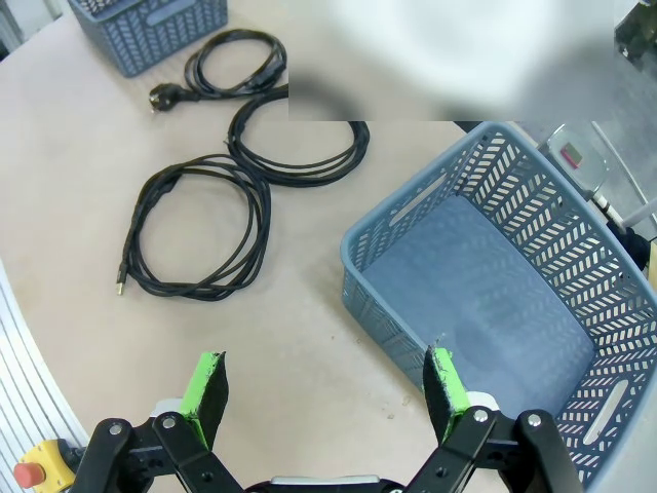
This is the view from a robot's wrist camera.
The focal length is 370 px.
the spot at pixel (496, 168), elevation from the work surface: 7 centimeters
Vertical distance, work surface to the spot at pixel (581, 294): 4 centimeters
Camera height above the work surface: 37 centimeters
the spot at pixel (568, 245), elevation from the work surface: 7 centimeters
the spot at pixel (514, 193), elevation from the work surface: 7 centimeters
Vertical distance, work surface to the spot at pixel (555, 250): 5 centimeters
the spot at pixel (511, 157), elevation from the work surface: 10 centimeters
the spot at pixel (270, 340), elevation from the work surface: 0 centimeters
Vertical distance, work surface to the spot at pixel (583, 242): 9 centimeters
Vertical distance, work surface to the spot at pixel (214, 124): 0 centimeters
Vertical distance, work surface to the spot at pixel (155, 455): 27 centimeters
